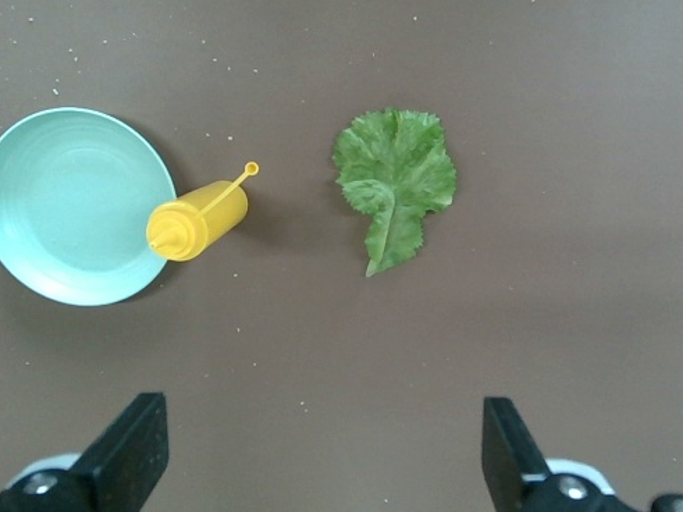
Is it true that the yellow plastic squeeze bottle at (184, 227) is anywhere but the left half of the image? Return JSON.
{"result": "no"}
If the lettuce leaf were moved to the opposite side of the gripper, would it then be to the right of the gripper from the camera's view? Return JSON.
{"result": "no"}
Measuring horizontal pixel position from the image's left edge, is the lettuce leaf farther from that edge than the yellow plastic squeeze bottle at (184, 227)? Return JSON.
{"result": "yes"}
